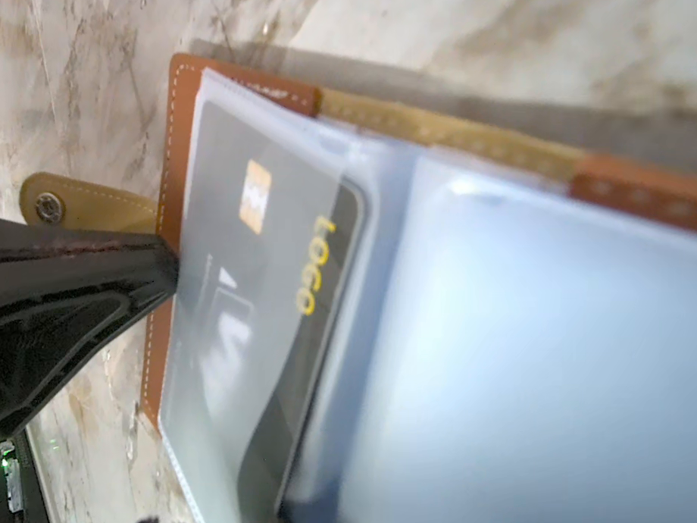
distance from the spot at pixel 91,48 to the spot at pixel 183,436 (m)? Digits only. 0.147
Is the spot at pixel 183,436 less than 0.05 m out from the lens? no
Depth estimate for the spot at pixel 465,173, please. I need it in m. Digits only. 0.068
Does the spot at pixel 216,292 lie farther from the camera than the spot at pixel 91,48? no
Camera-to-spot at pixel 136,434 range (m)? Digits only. 0.173
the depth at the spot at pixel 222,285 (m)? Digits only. 0.105
